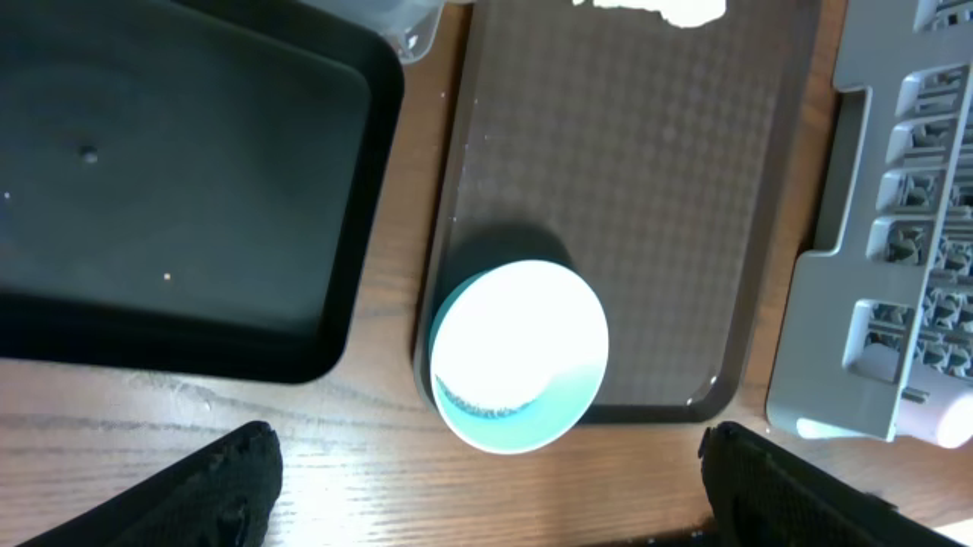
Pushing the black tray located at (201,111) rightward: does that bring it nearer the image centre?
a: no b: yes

b

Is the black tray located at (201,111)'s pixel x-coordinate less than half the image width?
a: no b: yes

b

